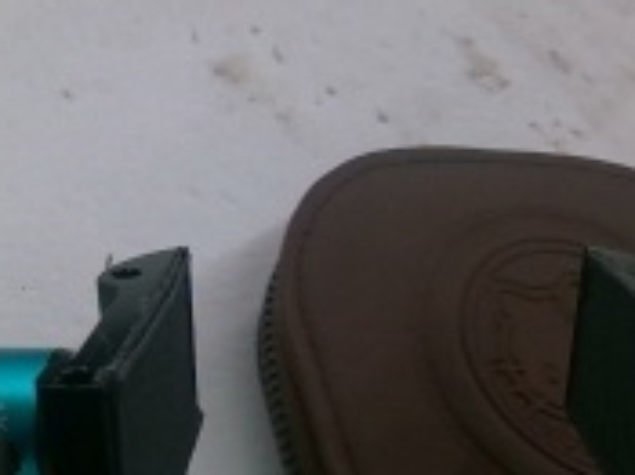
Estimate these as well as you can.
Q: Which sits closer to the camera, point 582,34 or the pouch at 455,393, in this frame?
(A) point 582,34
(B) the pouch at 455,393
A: B
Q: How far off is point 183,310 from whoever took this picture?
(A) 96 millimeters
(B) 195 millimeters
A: A
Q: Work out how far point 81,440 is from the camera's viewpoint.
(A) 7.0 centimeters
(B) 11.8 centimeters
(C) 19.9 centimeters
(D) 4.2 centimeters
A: A
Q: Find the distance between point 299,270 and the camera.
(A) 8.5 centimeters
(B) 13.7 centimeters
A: B
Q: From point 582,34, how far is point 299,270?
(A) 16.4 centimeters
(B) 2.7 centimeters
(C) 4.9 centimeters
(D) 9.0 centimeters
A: A
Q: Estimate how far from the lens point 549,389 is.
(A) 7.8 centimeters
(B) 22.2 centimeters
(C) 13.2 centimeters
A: C
